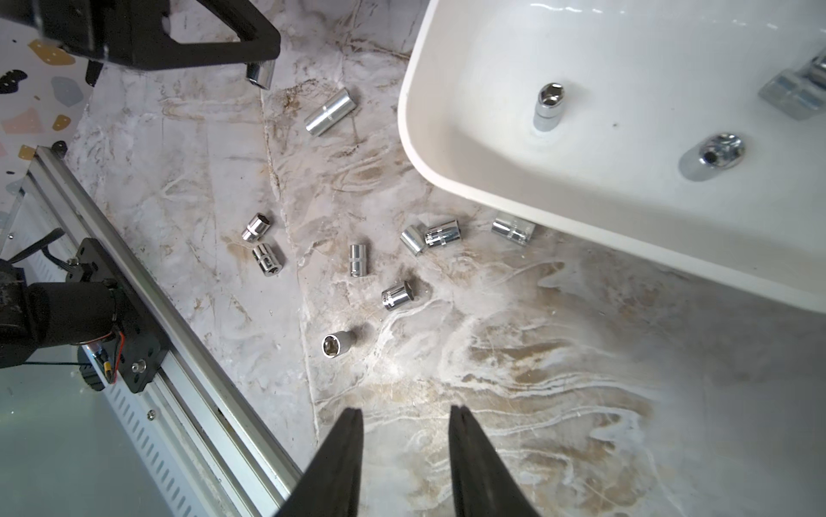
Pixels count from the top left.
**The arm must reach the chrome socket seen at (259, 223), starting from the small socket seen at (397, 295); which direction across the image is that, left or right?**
left

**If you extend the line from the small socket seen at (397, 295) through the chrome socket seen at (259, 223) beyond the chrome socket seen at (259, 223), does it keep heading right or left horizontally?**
left

